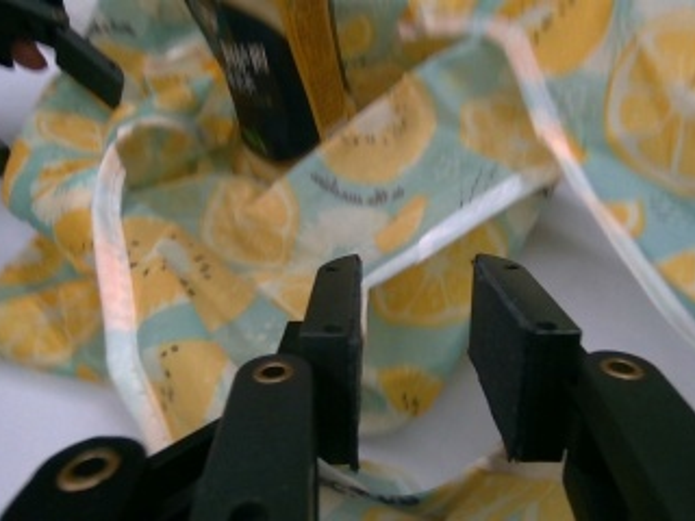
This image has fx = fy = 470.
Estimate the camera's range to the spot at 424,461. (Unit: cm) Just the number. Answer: 16.7
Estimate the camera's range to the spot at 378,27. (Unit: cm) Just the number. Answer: 20.6
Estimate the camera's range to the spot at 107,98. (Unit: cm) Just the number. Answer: 25.1
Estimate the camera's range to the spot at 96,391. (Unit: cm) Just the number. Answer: 20.2
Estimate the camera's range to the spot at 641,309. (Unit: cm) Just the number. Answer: 18.9
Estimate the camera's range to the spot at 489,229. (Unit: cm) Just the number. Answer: 17.5
